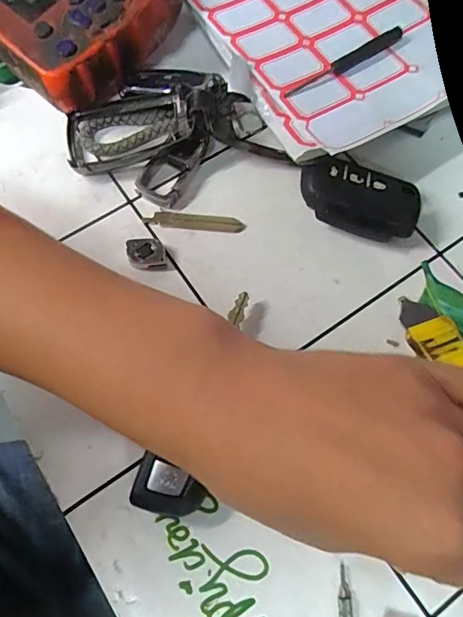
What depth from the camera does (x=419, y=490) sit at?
5.25 inches

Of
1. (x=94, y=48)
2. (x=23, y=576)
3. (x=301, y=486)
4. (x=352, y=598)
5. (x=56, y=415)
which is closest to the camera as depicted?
(x=301, y=486)

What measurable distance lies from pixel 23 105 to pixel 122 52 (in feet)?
0.23

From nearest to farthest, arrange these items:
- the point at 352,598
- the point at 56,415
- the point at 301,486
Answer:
the point at 301,486 → the point at 352,598 → the point at 56,415

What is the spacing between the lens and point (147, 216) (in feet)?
0.85

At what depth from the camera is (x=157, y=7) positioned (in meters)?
0.27

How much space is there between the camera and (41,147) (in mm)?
276

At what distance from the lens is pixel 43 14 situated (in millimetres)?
260

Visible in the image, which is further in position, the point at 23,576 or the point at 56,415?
the point at 23,576

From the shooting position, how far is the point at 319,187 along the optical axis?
24.9cm

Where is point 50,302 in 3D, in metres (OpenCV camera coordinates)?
(-0.062, -0.002, 0.164)

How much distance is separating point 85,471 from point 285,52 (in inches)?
9.73

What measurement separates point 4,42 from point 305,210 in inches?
7.36

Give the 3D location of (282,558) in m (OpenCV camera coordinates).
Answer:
(0.022, 0.106, 0.203)

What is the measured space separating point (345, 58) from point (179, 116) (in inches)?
3.84

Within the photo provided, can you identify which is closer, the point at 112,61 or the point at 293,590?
the point at 293,590

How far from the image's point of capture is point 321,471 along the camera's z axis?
0.14m

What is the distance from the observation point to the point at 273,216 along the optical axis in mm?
261

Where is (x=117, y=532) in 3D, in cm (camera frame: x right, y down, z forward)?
(-4.9, 9.6, 20.5)

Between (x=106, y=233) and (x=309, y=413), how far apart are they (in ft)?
0.52

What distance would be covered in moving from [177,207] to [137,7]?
11.2 cm

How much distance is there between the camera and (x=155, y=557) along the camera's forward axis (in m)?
0.20

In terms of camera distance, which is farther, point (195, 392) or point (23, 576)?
point (23, 576)
